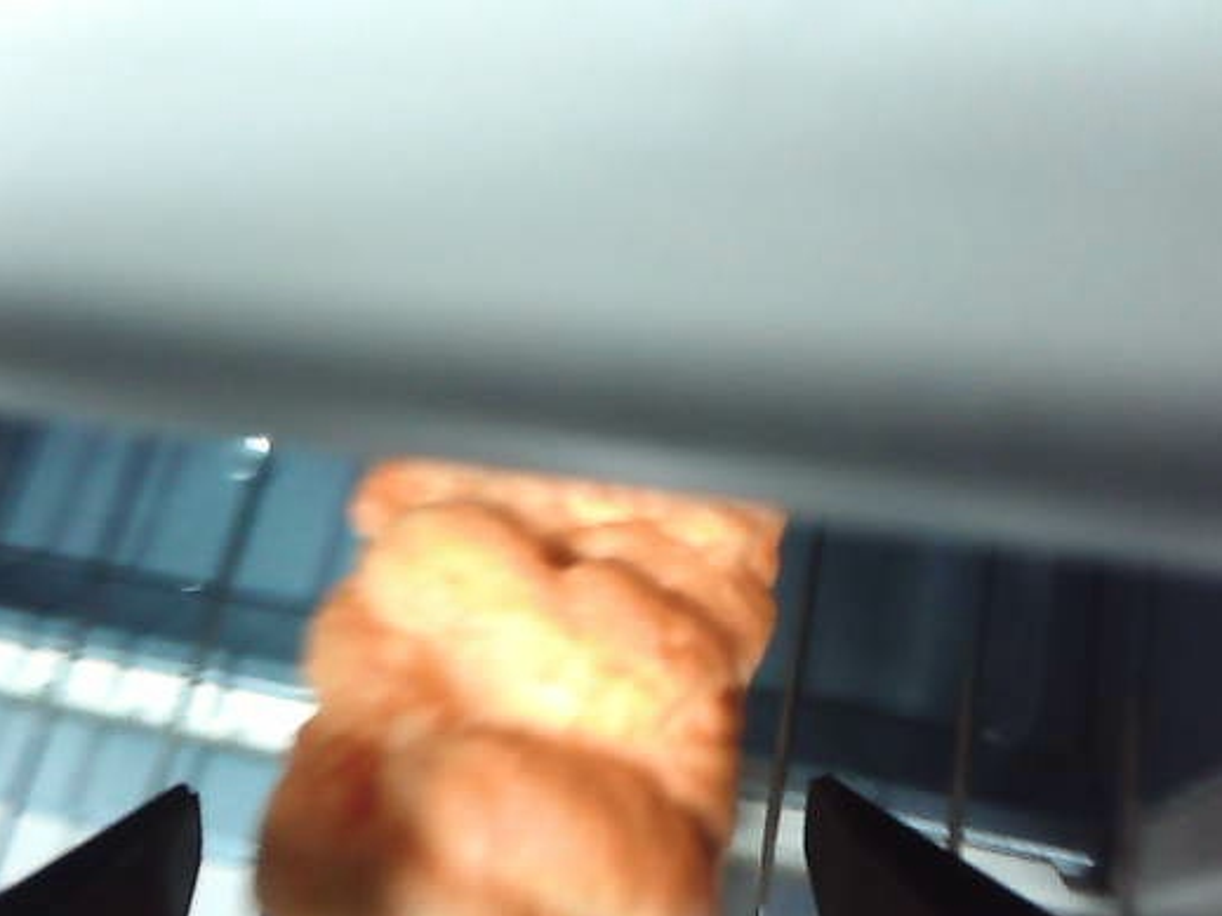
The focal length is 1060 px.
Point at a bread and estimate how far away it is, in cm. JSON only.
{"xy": [519, 804], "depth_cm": 10.4}
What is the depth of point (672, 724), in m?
0.108
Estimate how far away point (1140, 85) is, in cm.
6.7
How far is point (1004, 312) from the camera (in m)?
0.082
